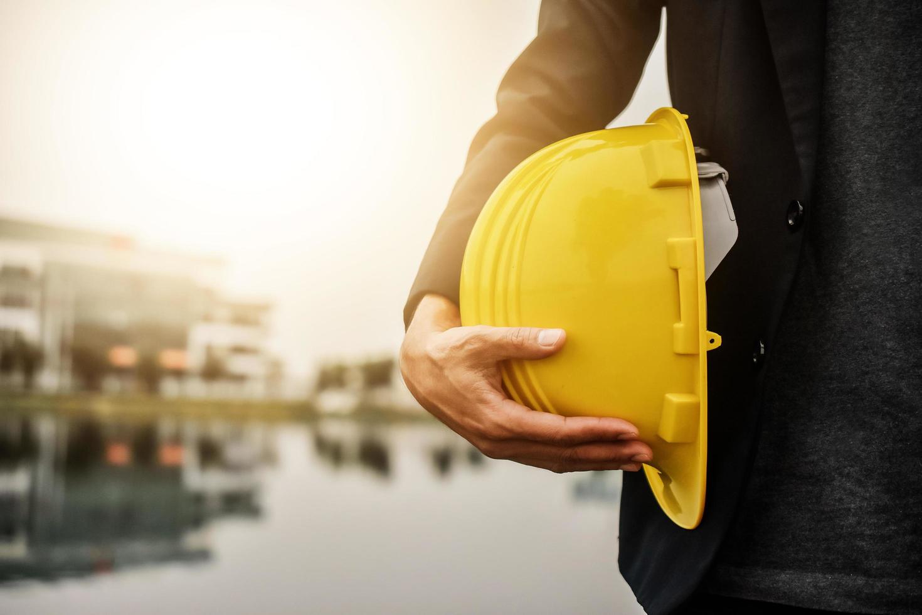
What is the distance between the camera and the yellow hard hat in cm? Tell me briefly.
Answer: Around 49.4 centimetres.
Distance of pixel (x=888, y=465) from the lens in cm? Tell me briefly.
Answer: It's roughly 45.7 centimetres from the lens.
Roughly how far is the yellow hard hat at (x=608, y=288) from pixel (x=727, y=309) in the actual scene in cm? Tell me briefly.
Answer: About 9.2 centimetres.
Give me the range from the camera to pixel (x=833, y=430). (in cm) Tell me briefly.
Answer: Roughly 47.4 centimetres.
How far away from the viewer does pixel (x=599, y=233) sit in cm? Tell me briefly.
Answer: Roughly 50.0 centimetres from the viewpoint.
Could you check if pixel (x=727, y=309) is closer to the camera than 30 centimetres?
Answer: No.
